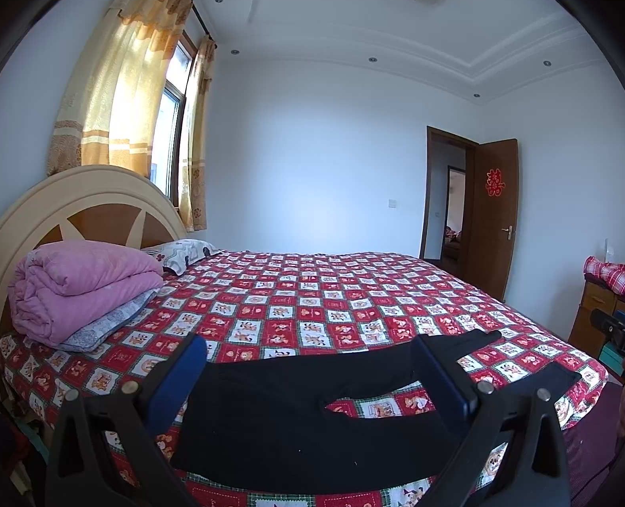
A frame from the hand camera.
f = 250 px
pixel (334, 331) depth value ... 0.70 m
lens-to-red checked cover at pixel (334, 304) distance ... 0.88 m
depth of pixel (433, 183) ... 4.14 m
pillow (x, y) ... (183, 251)
